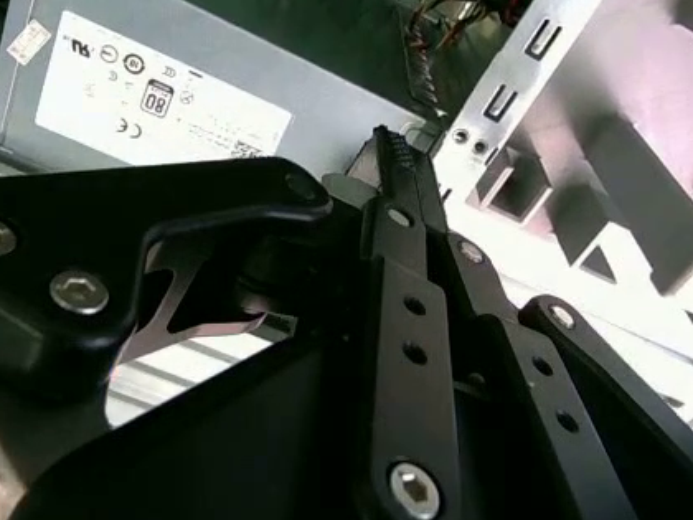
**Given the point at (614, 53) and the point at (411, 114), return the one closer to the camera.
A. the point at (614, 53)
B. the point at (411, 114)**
B

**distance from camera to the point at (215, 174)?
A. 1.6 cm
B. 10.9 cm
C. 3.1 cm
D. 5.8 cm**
B

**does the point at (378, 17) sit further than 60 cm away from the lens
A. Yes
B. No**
B

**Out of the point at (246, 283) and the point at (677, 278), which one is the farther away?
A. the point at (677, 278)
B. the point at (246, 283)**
A

